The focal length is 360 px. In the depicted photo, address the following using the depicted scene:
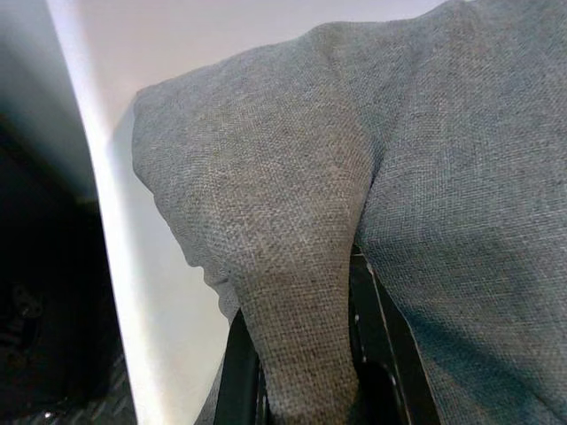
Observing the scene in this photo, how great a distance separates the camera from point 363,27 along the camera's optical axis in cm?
14.1

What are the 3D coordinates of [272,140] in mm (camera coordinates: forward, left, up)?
(91, 4, 18)

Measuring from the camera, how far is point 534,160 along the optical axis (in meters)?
0.090

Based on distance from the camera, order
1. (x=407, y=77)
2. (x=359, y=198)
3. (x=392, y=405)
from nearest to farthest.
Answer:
(x=392, y=405) < (x=359, y=198) < (x=407, y=77)

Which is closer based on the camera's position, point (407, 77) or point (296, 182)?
point (296, 182)

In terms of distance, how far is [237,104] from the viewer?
0.351 feet

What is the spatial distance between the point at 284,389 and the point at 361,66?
0.106 metres

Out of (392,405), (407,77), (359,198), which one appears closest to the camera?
(392,405)

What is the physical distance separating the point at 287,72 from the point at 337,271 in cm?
7.3

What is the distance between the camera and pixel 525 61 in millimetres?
109

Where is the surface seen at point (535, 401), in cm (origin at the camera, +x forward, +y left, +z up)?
(8.5, -5.8, -4.5)

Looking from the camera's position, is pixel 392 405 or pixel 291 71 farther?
pixel 291 71

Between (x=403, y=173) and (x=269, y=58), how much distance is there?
2.47 inches

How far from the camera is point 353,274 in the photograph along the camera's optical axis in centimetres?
7.8

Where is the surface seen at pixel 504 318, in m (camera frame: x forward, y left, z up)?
(0.085, -0.051, -0.025)

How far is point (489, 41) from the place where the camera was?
0.388 feet

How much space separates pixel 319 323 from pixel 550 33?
0.121m

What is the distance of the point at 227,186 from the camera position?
8.1 cm

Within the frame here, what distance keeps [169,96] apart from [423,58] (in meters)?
0.093

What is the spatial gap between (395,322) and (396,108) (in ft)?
0.230

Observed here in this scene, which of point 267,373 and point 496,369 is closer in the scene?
point 267,373

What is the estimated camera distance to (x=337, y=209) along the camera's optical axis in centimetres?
7.6

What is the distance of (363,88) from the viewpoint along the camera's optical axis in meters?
0.119
